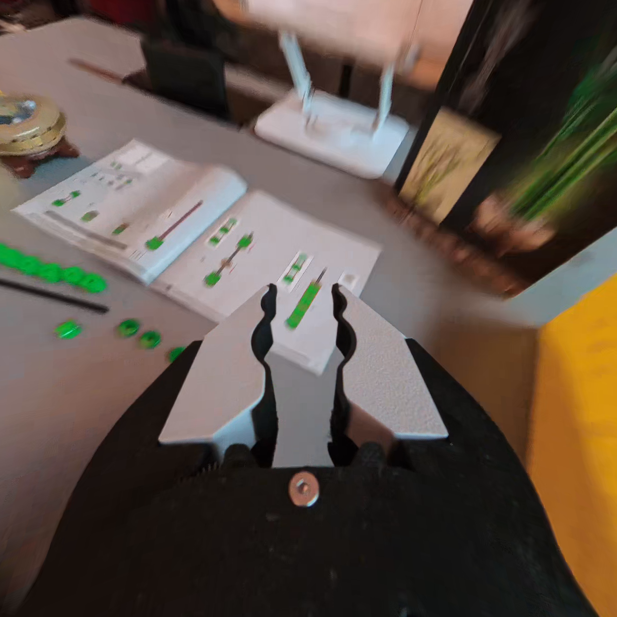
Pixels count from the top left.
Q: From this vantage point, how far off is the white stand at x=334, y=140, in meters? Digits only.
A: 0.422
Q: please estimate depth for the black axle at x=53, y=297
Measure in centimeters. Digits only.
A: 24.3
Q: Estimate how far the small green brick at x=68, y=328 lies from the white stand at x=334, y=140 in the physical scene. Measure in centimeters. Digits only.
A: 43.2
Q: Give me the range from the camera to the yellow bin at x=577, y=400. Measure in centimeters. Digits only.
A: 19.9
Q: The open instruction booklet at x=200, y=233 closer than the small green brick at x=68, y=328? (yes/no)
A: No
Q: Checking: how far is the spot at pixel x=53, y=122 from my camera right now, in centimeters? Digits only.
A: 30.2
